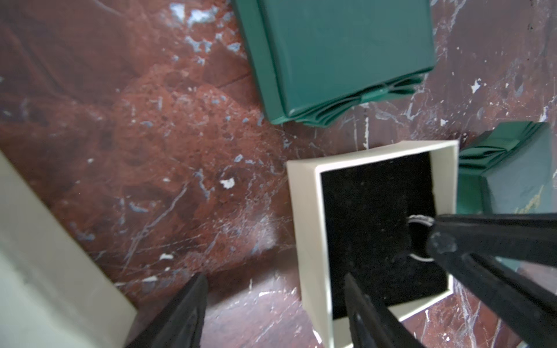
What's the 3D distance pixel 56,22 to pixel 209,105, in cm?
Roughly 5.7 cm.
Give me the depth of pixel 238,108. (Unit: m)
Roughly 0.097 m.
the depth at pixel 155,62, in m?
Roughly 0.082 m.
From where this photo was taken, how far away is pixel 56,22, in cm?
Roughly 7.0 cm.
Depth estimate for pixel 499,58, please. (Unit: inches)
Roughly 6.9 in.
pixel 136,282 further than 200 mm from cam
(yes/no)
No.
